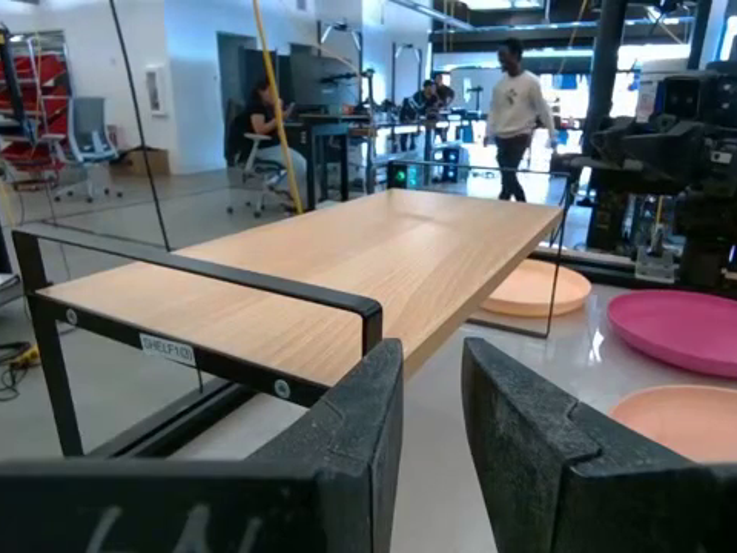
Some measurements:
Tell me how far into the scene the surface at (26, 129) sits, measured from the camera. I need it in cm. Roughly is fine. 234 cm.
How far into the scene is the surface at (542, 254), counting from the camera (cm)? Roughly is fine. 80 cm.
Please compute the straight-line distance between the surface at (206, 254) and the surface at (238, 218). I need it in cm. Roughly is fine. 426 cm.
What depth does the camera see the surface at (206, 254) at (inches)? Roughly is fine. 12 in.
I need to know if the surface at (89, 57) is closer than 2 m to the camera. No.
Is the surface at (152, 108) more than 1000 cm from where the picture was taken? No.
